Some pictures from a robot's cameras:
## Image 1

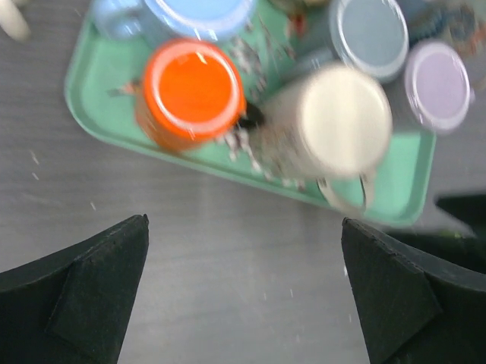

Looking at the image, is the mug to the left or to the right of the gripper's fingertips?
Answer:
Left
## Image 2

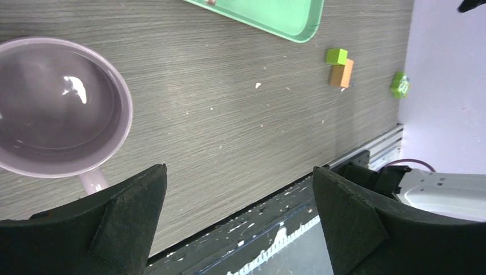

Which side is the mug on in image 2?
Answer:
Left
